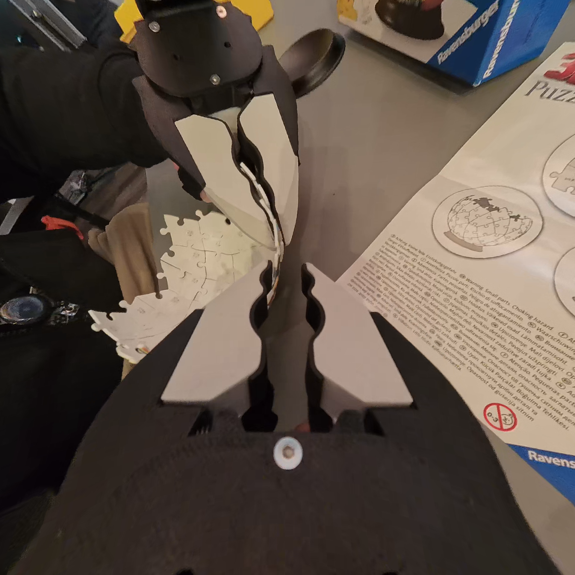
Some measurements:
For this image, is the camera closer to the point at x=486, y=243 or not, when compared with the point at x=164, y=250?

yes

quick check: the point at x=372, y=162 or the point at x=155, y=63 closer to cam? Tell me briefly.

Pretty sure it's the point at x=155, y=63.

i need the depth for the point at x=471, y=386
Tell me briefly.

122 mm.

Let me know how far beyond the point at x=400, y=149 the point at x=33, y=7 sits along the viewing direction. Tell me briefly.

About 912 mm further away.

